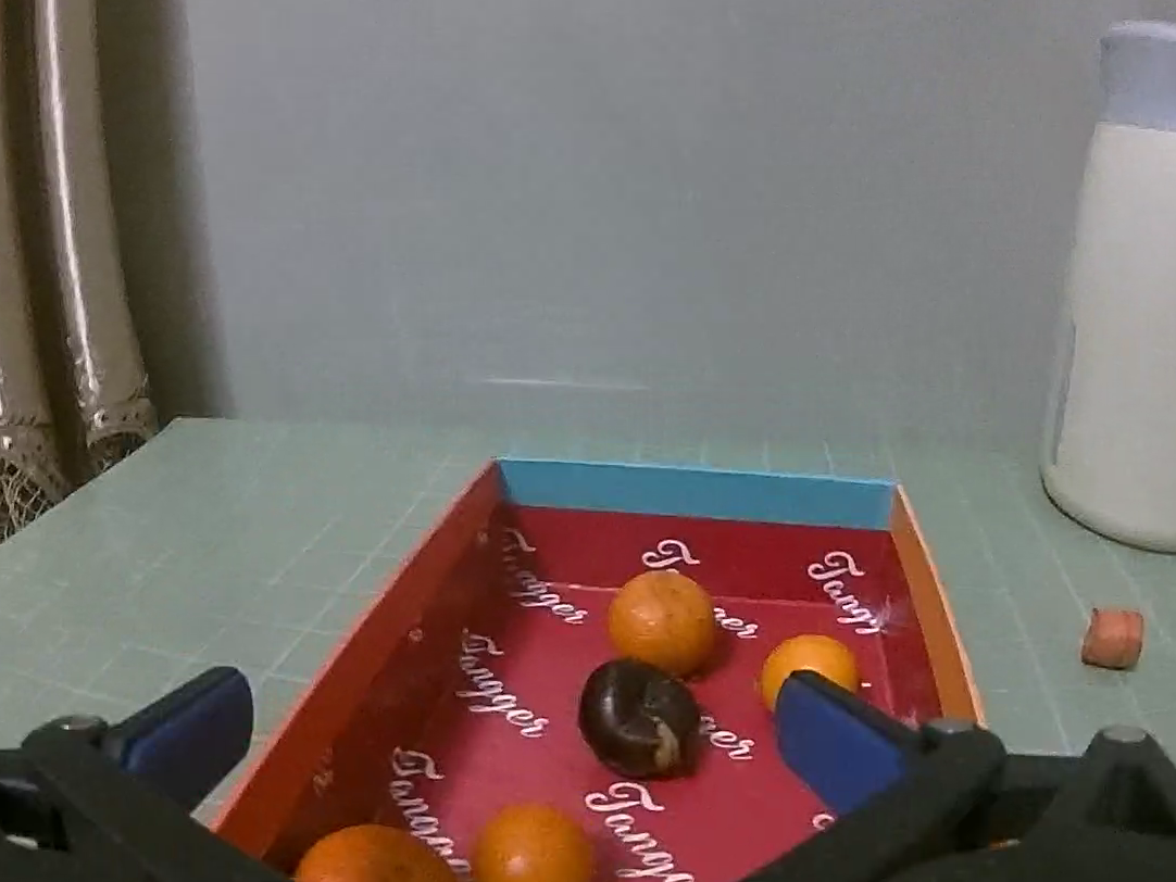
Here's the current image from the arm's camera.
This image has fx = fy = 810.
<question>To put the small orange fruit seen at (824, 647) at the image centre by turning the camera, should the camera turn right or left?</question>
<answer>Right.</answer>
<question>Suppose the small orange fruit seen at (824, 647) is pushed on its left side, camera view. Does it slide toward the dark fruit seen at (637, 716)?</question>
<answer>No.</answer>
